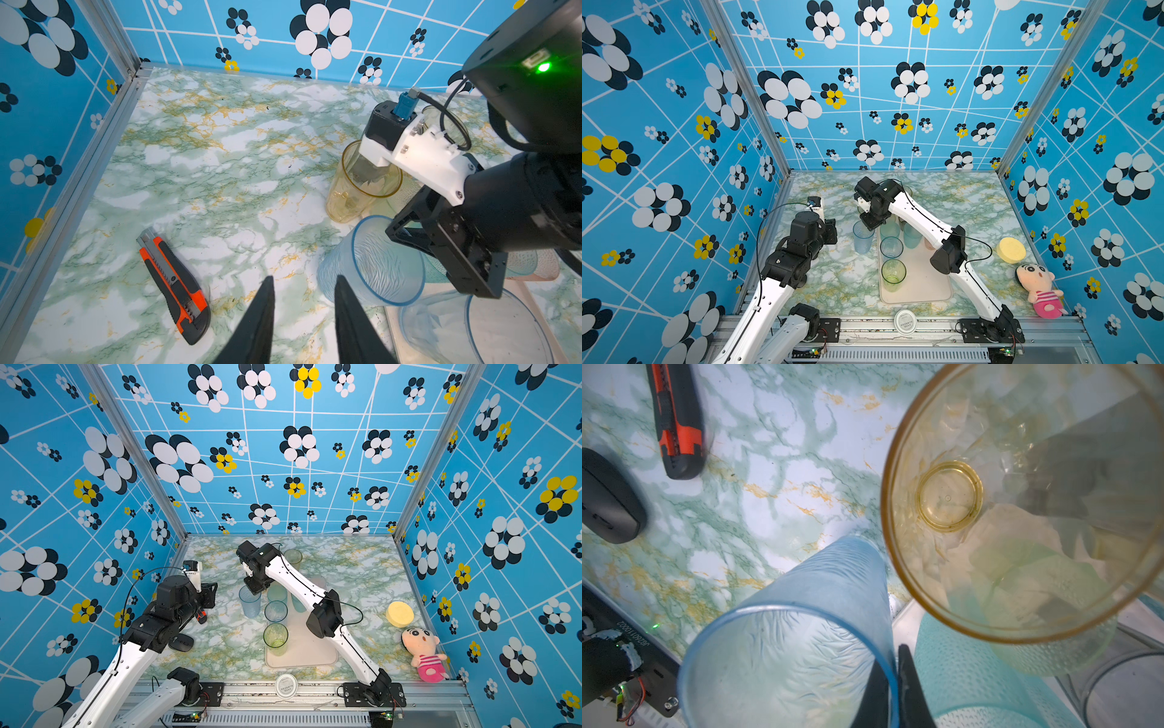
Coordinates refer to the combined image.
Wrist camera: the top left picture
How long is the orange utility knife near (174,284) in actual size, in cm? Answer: around 16.5 centimeters
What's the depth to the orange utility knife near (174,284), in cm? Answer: around 27.4 centimeters
